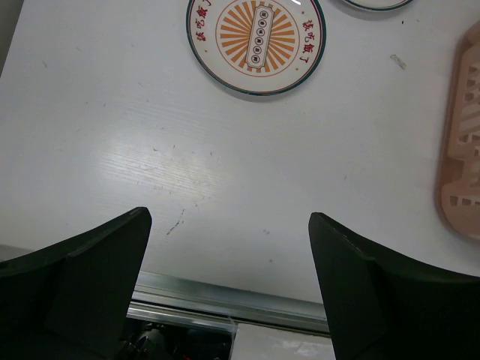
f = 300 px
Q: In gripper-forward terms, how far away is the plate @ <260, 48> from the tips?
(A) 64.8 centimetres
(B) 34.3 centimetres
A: B
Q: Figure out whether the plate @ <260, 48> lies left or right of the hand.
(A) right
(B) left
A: A
